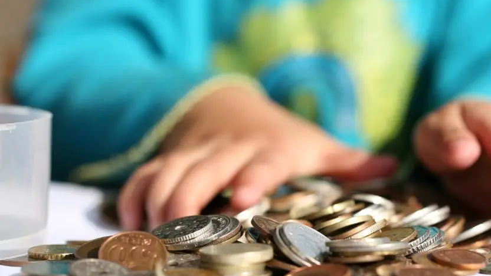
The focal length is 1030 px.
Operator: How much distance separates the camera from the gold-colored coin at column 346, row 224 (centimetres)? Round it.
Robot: 36
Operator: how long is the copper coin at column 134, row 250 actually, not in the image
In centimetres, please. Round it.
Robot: 2
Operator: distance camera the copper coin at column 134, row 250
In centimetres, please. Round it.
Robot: 34
